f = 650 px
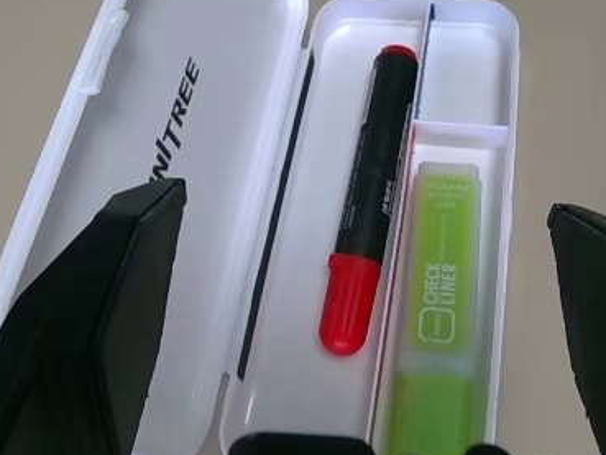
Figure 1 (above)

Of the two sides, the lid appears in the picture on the left.
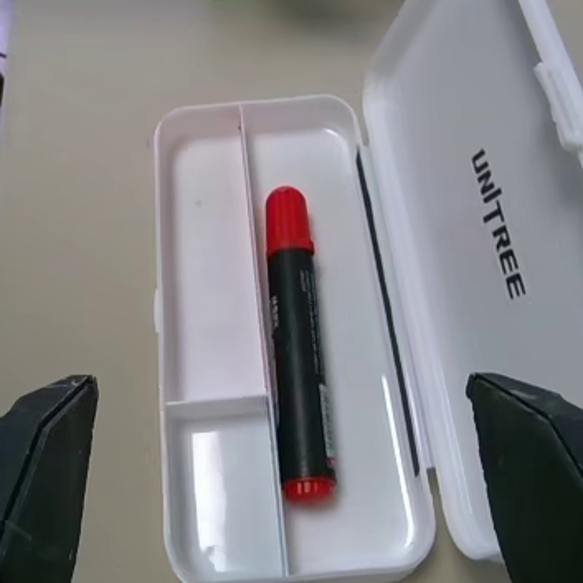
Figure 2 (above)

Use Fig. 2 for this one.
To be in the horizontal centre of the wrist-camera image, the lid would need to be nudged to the left.
